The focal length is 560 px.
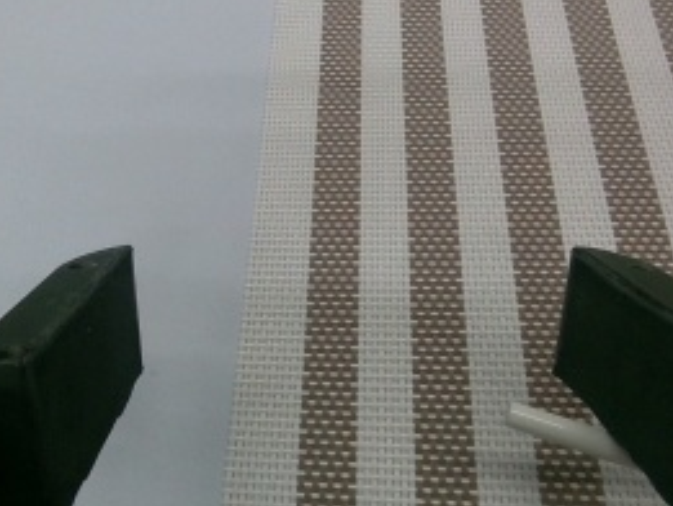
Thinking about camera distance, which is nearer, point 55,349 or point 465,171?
point 55,349

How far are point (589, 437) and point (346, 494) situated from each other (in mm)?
45

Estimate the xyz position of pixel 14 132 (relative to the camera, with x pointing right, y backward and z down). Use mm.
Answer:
(-91, -152, -34)

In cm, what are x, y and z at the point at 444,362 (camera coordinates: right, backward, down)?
(2.2, -11.8, 2.3)

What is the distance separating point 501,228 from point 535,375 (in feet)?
0.11

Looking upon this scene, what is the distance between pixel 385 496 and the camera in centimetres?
10.8

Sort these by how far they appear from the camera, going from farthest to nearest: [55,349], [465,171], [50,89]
1. [50,89]
2. [465,171]
3. [55,349]

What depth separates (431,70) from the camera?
0.499 feet

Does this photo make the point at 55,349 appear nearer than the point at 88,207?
Yes

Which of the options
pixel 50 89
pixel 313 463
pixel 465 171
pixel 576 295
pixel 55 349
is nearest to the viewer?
pixel 55 349

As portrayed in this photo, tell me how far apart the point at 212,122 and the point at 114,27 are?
5.3 cm

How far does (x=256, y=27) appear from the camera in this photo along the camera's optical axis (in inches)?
6.45

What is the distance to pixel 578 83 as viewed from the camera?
0.15 m

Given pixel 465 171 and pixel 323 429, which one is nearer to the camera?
pixel 323 429

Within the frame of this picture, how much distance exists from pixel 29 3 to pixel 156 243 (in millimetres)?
106

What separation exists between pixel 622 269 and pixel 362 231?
6.1 centimetres

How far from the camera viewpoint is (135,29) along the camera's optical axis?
0.17 metres

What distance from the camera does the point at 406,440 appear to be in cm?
11.2

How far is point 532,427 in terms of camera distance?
0.10 m

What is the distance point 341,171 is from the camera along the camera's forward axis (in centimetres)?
14.0

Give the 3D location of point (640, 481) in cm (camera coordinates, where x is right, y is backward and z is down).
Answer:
(5.6, -10.7, 4.2)

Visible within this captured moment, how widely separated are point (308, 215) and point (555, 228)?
0.06 metres

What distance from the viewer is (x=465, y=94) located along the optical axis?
148mm
